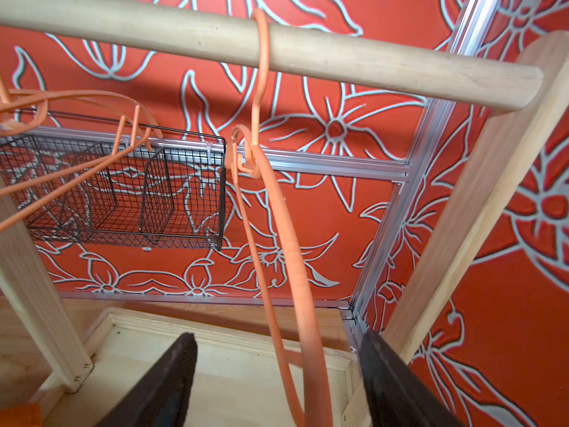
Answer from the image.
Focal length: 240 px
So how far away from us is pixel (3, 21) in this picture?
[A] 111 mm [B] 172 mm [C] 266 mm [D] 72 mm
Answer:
[B] 172 mm
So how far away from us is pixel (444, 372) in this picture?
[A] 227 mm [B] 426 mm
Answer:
[B] 426 mm
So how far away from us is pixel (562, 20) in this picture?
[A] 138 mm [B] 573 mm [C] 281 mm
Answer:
[C] 281 mm
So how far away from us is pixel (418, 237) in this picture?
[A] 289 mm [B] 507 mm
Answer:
[B] 507 mm
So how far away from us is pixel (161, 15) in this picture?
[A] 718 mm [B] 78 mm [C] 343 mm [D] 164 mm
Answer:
[D] 164 mm
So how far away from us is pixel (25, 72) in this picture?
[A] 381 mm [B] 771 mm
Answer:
[A] 381 mm
